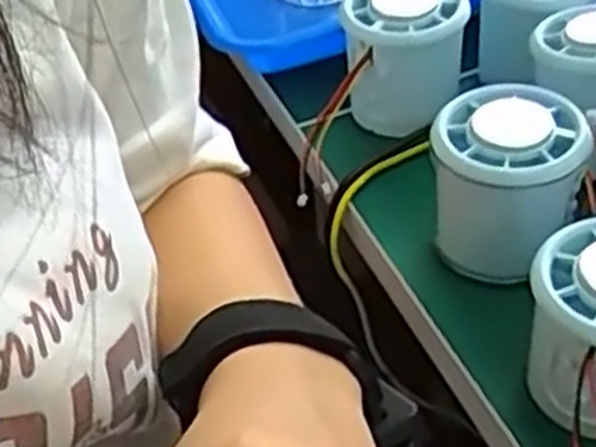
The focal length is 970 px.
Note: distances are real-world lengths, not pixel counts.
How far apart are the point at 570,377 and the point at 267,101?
9.74 inches

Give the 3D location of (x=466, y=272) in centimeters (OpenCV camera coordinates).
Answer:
(6.5, 1.9, 38.0)

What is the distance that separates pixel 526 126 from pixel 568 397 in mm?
107

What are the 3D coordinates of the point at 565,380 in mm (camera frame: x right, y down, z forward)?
(86, 51, 314)

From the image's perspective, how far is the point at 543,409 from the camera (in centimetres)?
33.6

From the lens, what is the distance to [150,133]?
1.249 ft

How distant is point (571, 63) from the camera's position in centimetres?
39.5

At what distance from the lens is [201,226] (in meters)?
0.38

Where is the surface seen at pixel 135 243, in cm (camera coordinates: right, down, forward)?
(-5.1, 0.6, 30.2)

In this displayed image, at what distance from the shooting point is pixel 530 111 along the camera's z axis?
1.209ft

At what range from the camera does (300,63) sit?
1.601 ft

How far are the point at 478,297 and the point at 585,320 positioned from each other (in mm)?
78

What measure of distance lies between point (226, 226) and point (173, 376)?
0.351ft

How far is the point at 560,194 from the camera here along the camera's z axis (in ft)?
1.20

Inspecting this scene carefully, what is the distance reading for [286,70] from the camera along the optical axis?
0.49 metres

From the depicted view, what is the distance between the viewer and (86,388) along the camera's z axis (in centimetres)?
26.5
